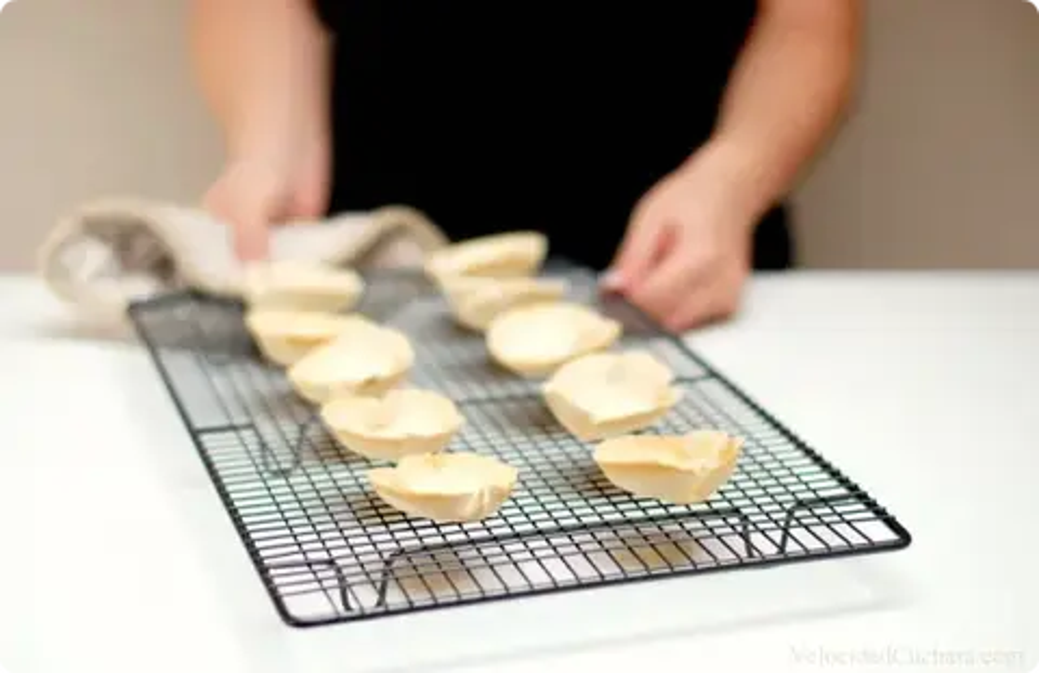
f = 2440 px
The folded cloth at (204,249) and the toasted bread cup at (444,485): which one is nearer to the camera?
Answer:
toasted bread cup
